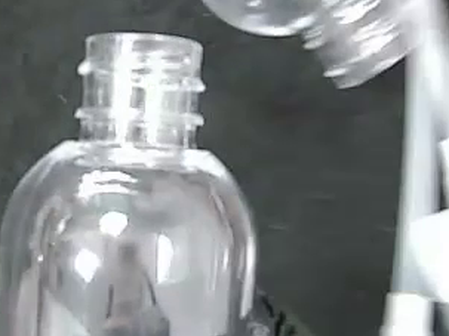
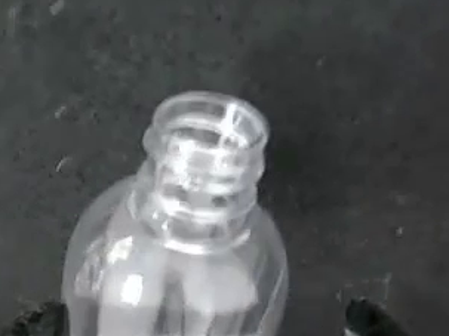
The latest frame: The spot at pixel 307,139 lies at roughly 13 cm from the camera.
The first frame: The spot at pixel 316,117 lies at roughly 16 cm from the camera.
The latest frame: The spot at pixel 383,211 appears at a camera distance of 14 cm.
